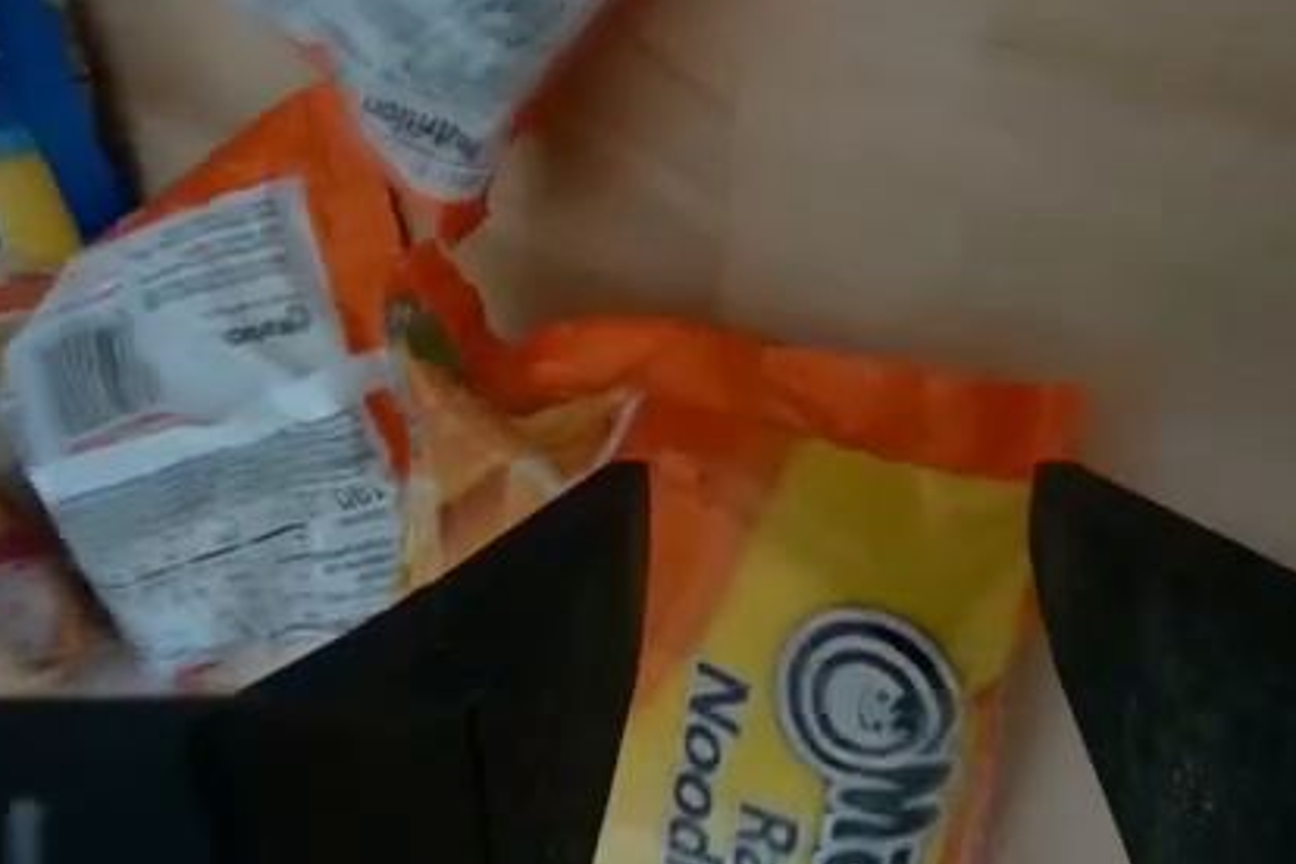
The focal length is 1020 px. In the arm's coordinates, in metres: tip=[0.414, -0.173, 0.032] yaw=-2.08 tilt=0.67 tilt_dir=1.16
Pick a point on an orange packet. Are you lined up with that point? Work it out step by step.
Orange packet: at (824, 705)
Where the gripper would land if lowered vertically: (962, 432)
Gap right in the image ~ -0.009 m
Gap up in the image ~ -0.038 m
Image right, in the arm's axes = (cos(yaw), sin(yaw)) = (cos(-2.08), sin(-2.08)) = (-0.487, -0.873)
Image up, in the arm's axes = (-sin(yaw), cos(yaw)) = (0.873, -0.487)
Move = gap right * image right + gap up * image up = -0.009 * (-0.487, -0.873) + (-0.038) * (0.873, -0.487) = (-0.029, 0.026) m
Goal = tip + move = (0.414, -0.173) + (-0.029, 0.026) = (0.385, -0.147) m
Distance to move = sqrt((-0.029)**2 + 0.026**2) = 0.039 m
Lined up (within 0.02 m)? 0.039 >= 0.02, so no
